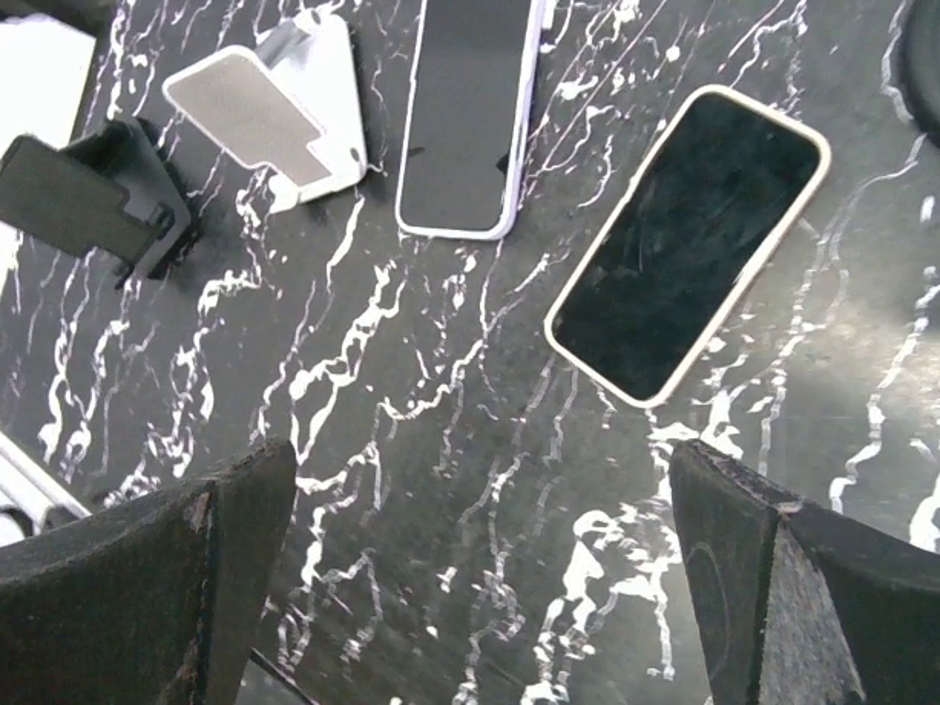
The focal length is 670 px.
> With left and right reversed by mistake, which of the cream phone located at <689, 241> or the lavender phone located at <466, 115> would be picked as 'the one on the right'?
the lavender phone
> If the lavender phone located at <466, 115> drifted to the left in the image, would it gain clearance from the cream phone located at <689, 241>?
yes
